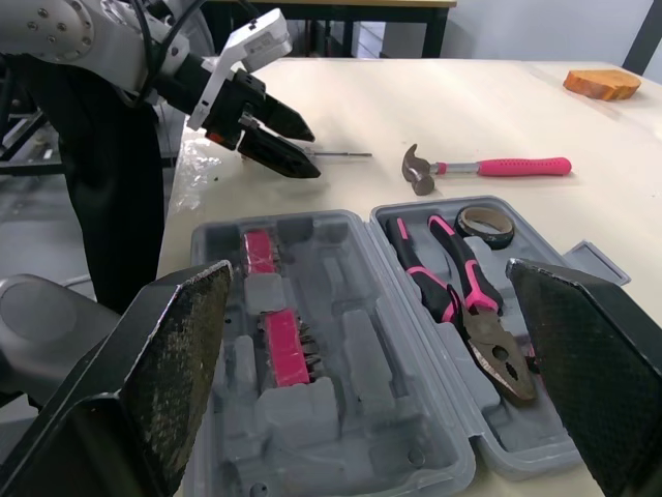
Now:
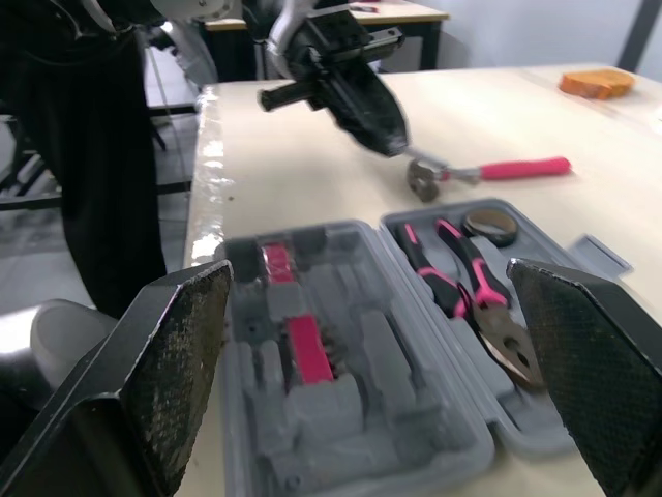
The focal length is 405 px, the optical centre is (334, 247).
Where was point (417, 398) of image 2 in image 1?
[397, 406]
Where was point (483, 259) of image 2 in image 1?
[476, 260]
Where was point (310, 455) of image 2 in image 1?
[279, 462]
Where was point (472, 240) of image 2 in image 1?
[465, 239]
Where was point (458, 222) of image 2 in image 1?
[452, 219]
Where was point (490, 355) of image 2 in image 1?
[477, 364]
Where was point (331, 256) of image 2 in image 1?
[317, 247]
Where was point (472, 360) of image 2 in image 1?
[457, 369]
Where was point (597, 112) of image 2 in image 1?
[600, 113]
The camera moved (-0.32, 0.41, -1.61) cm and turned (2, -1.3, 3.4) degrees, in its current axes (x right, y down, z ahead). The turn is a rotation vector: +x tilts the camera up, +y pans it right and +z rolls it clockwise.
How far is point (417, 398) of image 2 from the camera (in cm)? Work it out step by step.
Same point in image 1: (397, 406)
Lens distortion: small
Without the rotation = (397, 406) rotated by (-2, 1.3, -3.4) degrees = (417, 419)
Shift in y = 419 - 398 = 21 px
Pixels from centre = 419 - 247 = 172 px
Depth = (focal length × move down - pixels from centre × move ahead) / shift = (405 × 0.41 - 172 × (-1.61)) / 21 = (166.05 - (-276.92)) / 21 = 442.97 / 21 = 21.1 cm
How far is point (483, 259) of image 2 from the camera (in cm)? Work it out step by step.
Same point in image 1: (476, 260)
Lens distortion: small
Without the rotation = (476, 260) rotated by (-2, 1.3, -3.4) degrees = (488, 266)
Shift in y = 266 - 259 = 7 px, too small to triangulate
Estimated depth ≈ 28.2 cm
